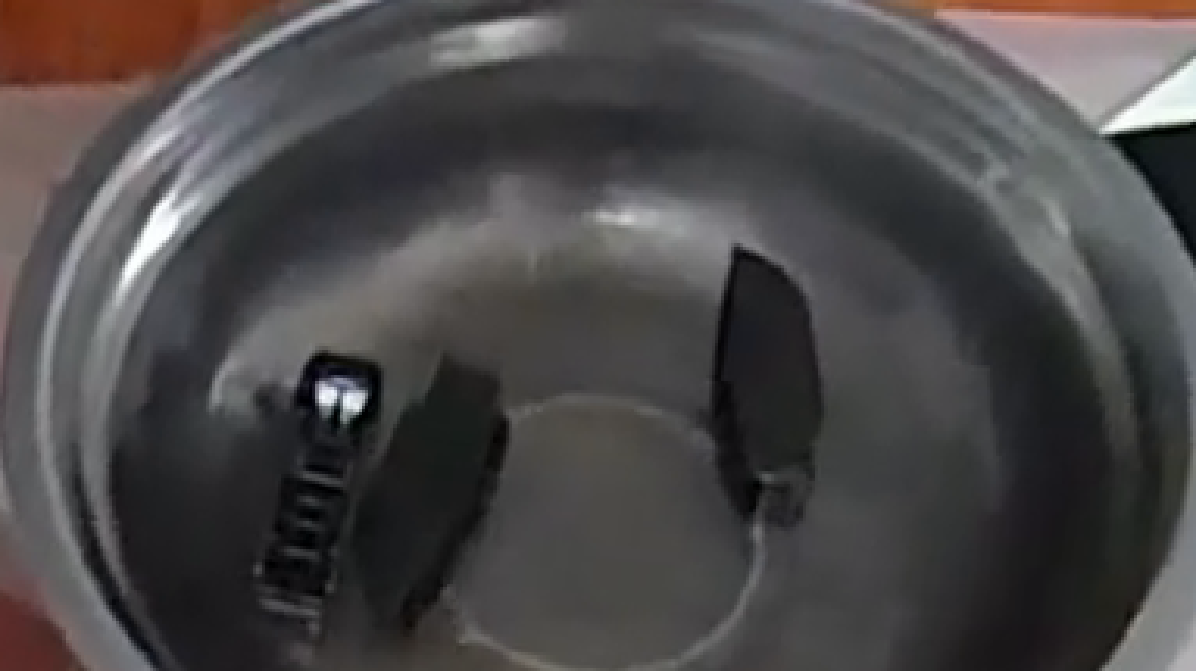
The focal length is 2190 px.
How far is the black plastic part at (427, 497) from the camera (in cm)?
42.3
